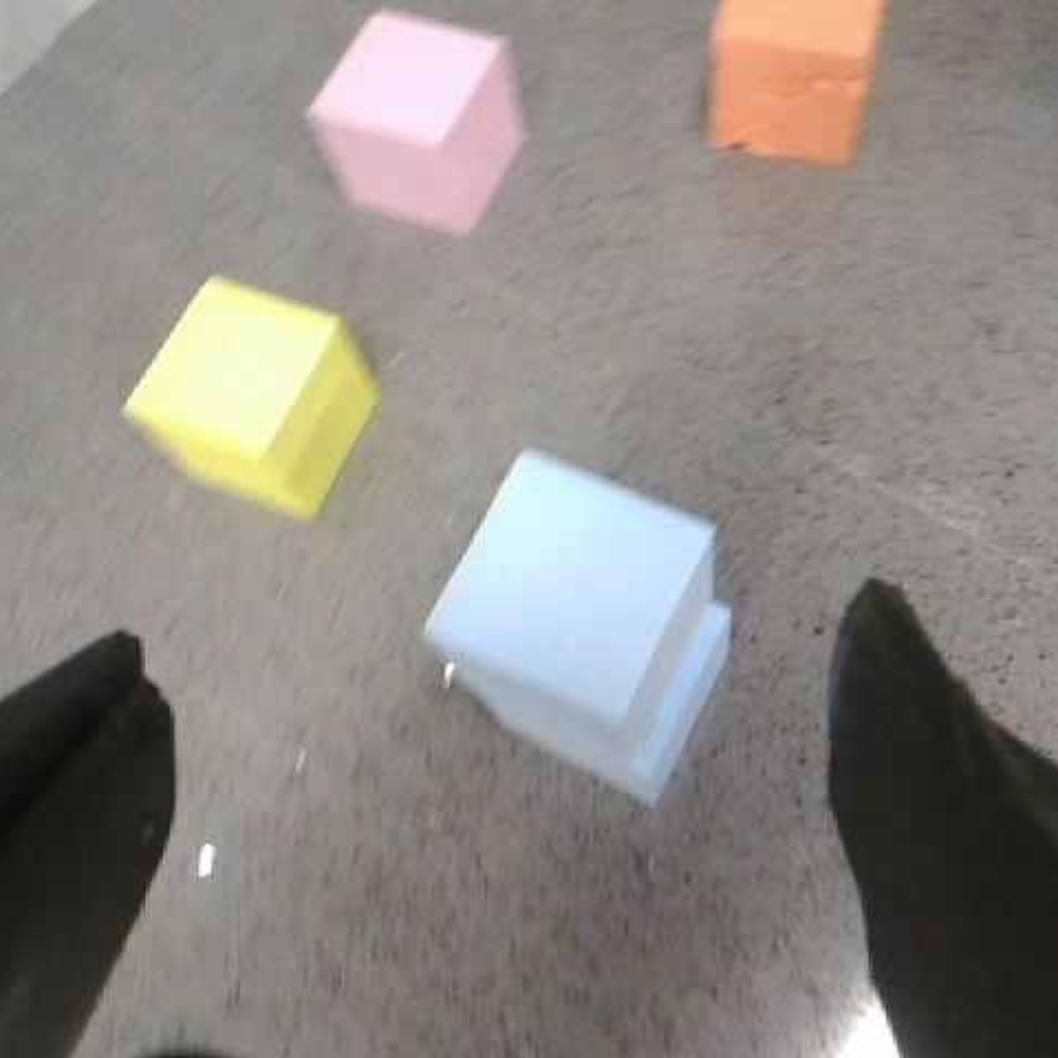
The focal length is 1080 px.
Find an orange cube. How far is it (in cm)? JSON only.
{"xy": [790, 76], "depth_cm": 44.0}
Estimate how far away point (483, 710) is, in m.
0.39
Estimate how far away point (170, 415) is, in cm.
39.4
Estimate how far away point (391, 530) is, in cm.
43.0
